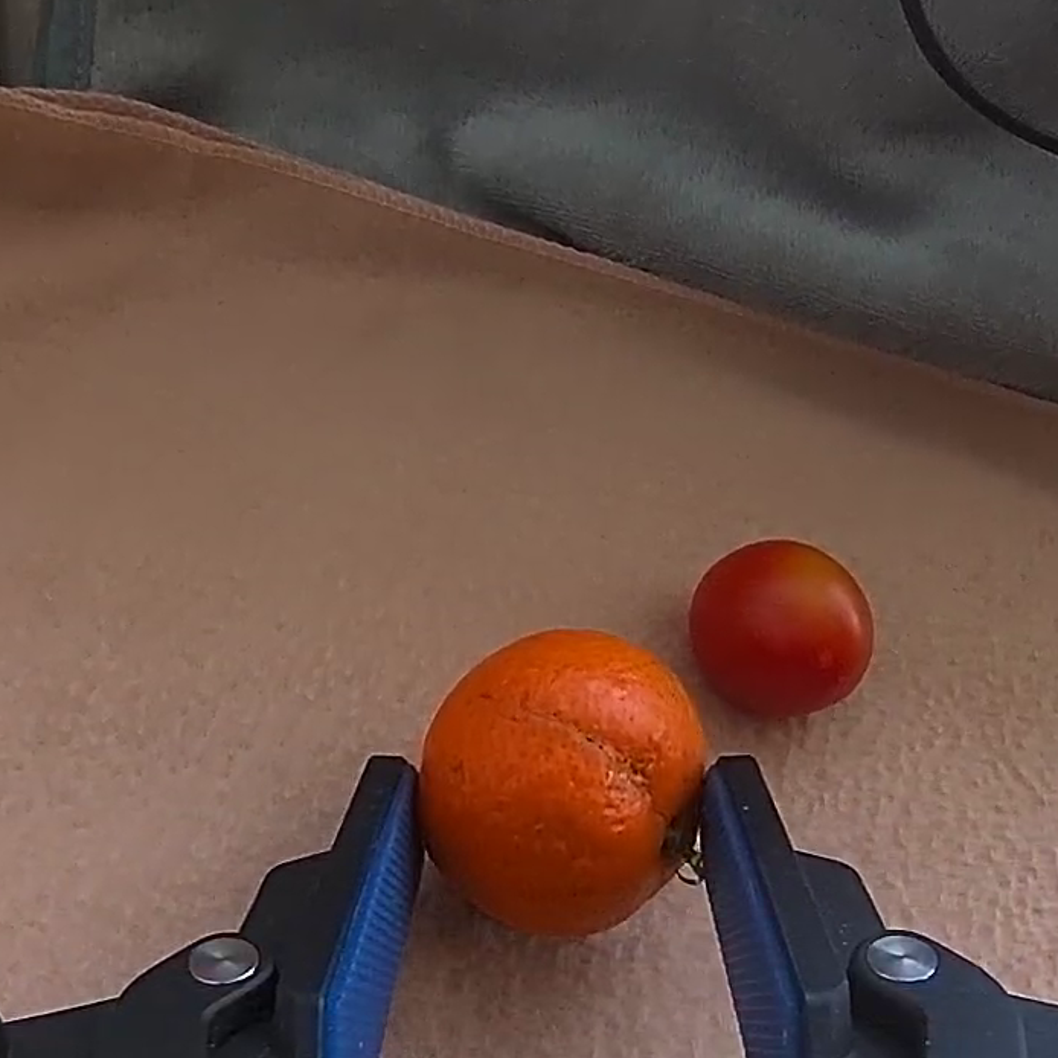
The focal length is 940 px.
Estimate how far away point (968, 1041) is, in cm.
6.4
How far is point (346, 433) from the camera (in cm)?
18.0
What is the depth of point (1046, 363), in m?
0.218
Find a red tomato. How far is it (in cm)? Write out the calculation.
Location: (779, 618)
Edge pixels: (689, 628), (872, 628)
Apparent span = 872 - 689 = 183 px
Actual span ~ 3.2 cm
Distance from the camera = focal length * actual span / apparent span = 940 * 3.2 / 183 = 16.4 cm
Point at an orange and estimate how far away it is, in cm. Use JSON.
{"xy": [560, 763], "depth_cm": 10.6}
